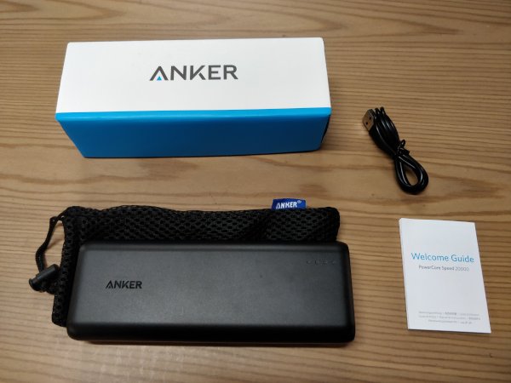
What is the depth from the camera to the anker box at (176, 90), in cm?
26.1
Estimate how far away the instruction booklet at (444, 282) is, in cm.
23.7
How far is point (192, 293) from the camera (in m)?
0.207
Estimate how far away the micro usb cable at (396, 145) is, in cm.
26.7
